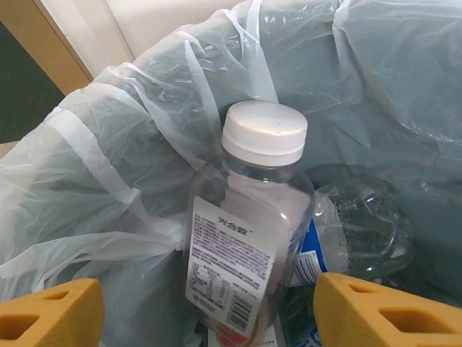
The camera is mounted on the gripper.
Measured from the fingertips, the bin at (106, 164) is 7.0 cm away.
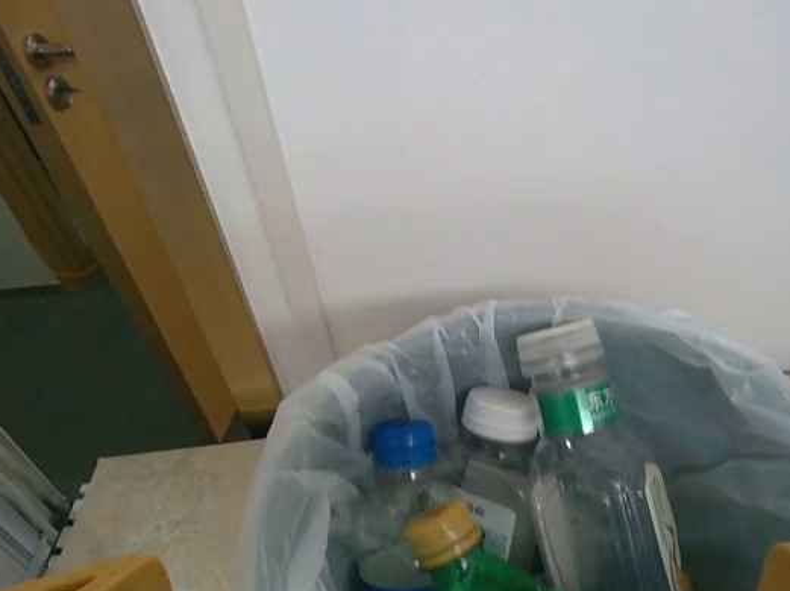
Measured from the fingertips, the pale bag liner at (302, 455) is 16.2 cm away.
